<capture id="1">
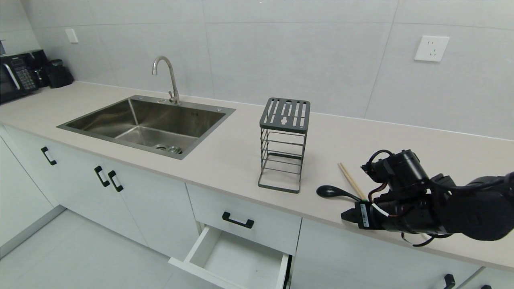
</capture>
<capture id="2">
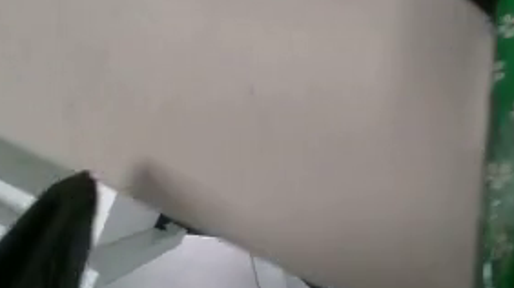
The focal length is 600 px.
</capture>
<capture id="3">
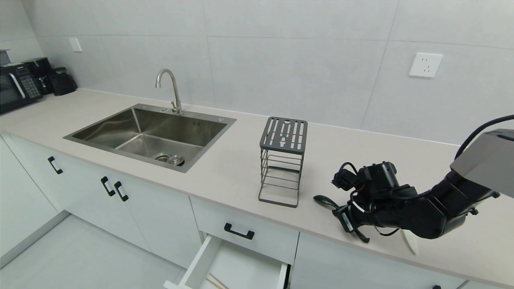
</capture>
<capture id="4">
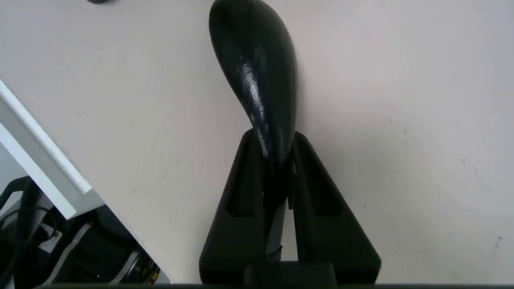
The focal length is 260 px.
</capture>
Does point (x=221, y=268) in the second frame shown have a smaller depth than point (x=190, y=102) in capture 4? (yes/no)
no
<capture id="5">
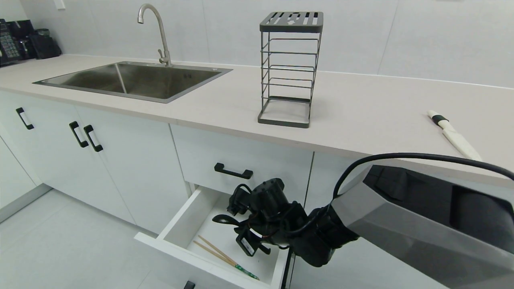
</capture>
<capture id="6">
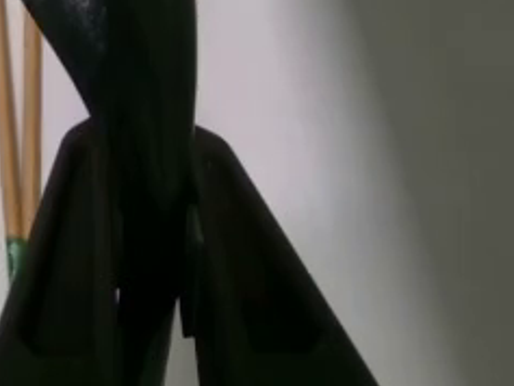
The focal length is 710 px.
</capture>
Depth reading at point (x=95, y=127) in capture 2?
141 millimetres
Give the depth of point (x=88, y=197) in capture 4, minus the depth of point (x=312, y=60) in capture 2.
260 millimetres
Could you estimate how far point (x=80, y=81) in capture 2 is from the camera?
142 millimetres
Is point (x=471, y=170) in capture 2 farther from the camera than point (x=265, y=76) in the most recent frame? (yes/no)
no
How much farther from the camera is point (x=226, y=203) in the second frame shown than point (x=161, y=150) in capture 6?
31 millimetres
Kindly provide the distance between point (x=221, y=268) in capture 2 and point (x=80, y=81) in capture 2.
580 millimetres
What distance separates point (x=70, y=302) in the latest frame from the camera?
86 millimetres
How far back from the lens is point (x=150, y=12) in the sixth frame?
100 millimetres
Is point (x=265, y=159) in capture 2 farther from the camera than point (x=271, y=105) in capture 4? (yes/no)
yes
